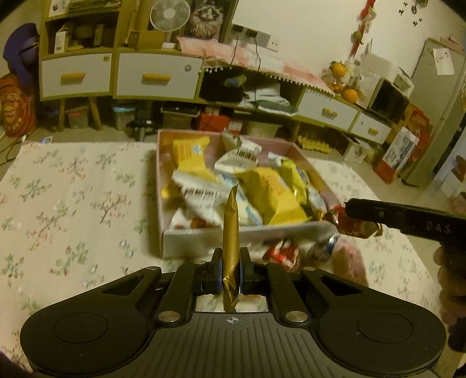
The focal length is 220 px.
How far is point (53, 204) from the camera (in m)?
0.210
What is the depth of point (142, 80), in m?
0.759
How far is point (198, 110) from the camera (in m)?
0.966
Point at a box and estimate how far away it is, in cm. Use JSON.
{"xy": [141, 39], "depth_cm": 63.3}
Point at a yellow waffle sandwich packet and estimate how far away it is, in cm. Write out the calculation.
Location: (267, 192)
Endpoints: (255, 207), (287, 187)
Span in pixels = √((287 − 255)² + (207 − 187)²) = 38 px
Physical span ≈ 5.0 cm
Distance = focal length × physical span / span in pixels = 220 × 5.0 / 38 = 28.9 cm
